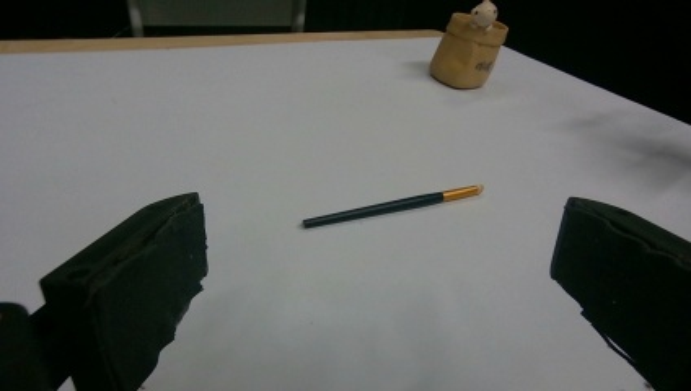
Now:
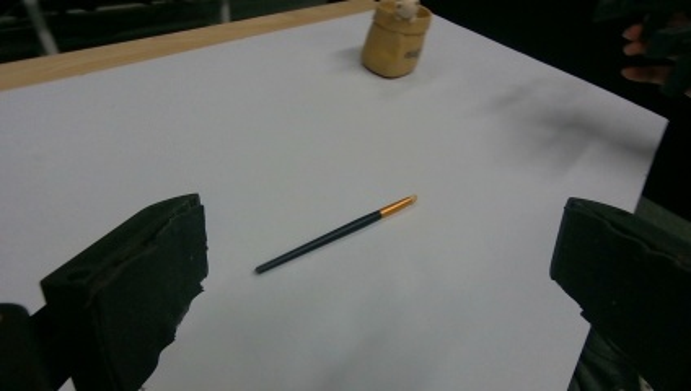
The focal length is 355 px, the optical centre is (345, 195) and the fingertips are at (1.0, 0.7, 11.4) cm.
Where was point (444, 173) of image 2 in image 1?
[513, 174]
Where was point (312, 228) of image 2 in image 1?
[366, 199]
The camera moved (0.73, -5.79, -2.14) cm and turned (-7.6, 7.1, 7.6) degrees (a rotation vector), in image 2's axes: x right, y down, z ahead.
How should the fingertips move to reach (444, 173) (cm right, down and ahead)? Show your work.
Same point in image 1: (513, 174)
Lens distortion: small
Corrected for the turn = (513, 174) rotated by (7.6, -7.1, -7.6) degrees = (458, 110)
Shift in y = 110 − 173 = -63 px
Pixels from centre = 110 − 195 = -85 px
Depth = (focal length × move down − pixels from centre × move ahead) ÷ shift = (355 × (-5.79) − (-85) × (-2.14)) ÷ (-63) = (-2055.45 − 181.9) ÷ (-63) = -2237.35 ÷ (-63) = 35.5 cm
Right of the camera = (x − centre x) × depth ÷ focal length = (444 − 345) × 35.5 ÷ 355 = 9.9 cm
Down from the camera = (y − centre y) × depth ÷ focal length = (173 − 195) × 35.5 ÷ 355 = -2.2 cm
From the fingertips = (right, down, depth) − fingertips = (9.9, -2.2, 35.5) − (1.0, 0.7, 11.4) = (8.9, -2.9, 24.1) cm
Would closing now pinch that exact spot? no
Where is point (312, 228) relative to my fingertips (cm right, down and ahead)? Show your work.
Same point in image 1: (366, 199)
Lens distortion: small
Corrected for the turn = (366, 199) rotated by (7.6, -7.1, -7.6) degrees = (319, 152)
Shift in y = 152 − 228 = -76 px
Pixels from centre = 152 − 195 = -43 px
Depth = (focal length × move down − pixels from centre × move ahead) ÷ shift = (355 × (-5.79) − (-43) × (-2.14)) ÷ (-76) = (-2055.45 − 92.02) ÷ (-76) = -2147.47 ÷ (-76) = 28.3 cm
Right of the camera = (x − centre x) × depth ÷ focal length = (312 − 345) × 28.3 ÷ 355 = -2.6 cm
Down from the camera = (y − centre y) × depth ÷ focal length = (228 − 195) × 28.3 ÷ 355 = 2.6 cm
From the fingertips = (right, down, depth) − fingertips = (-2.6, 2.6, 28.3) − (1.0, 0.7, 11.4) = (-3.6, 1.9, 16.9) cm
Would closing now pinch that exact spot? no
